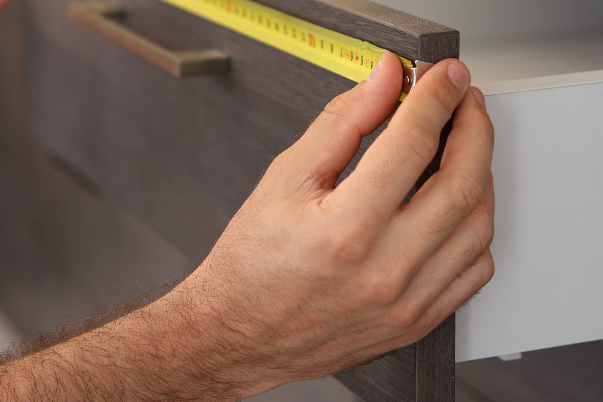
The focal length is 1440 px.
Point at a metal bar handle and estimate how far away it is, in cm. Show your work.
Location: (142, 45)
Edge pixels: (66, 6), (225, 71)
Size in pixels = sqrt((225 - 66)^2 + (71 - 6)^2) = 172 px
Actual size: about 12.5 cm
Distance = focal length * actual size / size in pixels = 1440 * 12.5 / 172 = 104.7 cm
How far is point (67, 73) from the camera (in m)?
1.270
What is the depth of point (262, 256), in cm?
84.4
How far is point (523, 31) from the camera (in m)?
1.192
